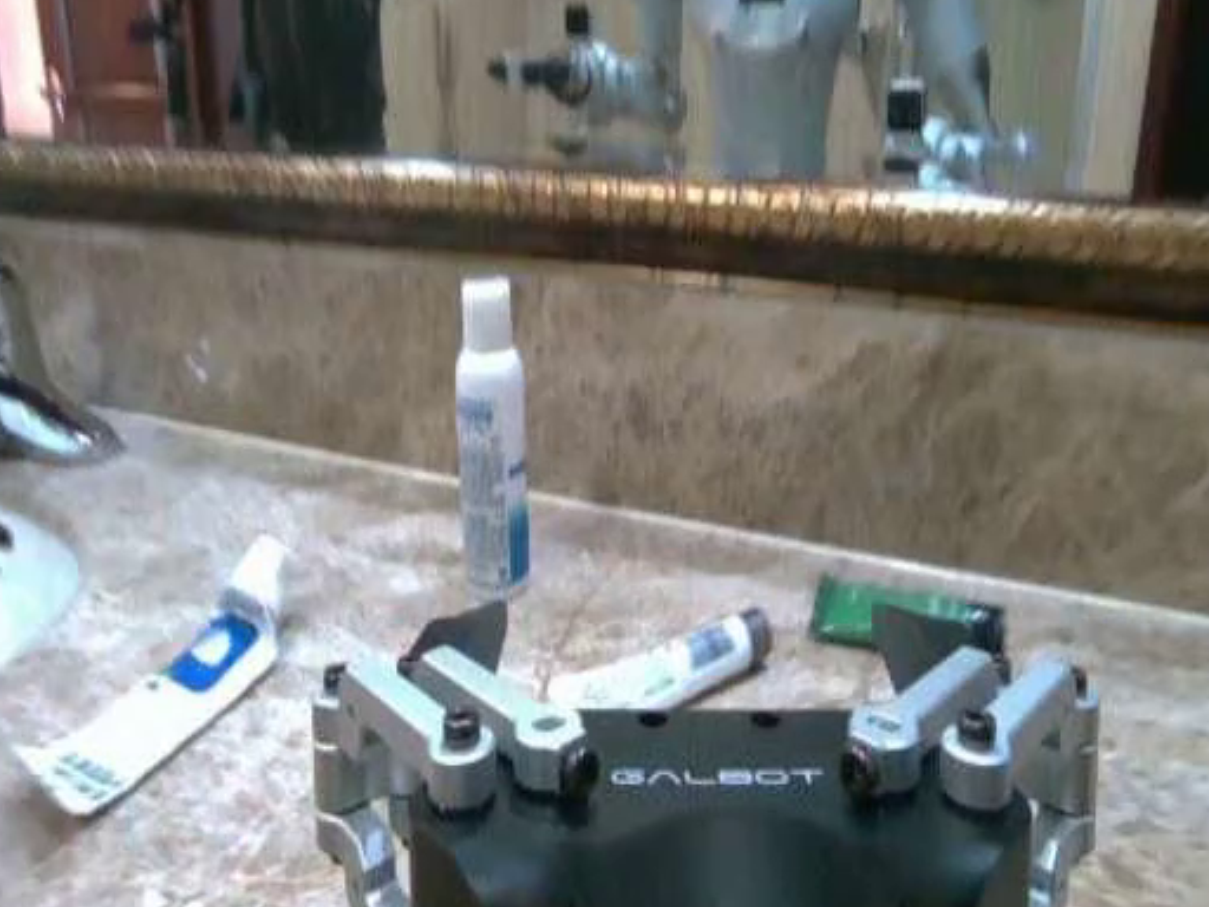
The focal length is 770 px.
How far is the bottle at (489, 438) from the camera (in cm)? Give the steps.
Actual span ≈ 3.6 cm
Opposite edges: (460, 439), (523, 437)
Span in pixels = √((523 − 460)² + (439 − 437)²) = 63 px
Distance = focal length × actual span / span in pixels = 770 × 3.6 / 63 = 44.0 cm
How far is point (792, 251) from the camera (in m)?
0.482
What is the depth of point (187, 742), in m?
0.354
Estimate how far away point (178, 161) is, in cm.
56.1
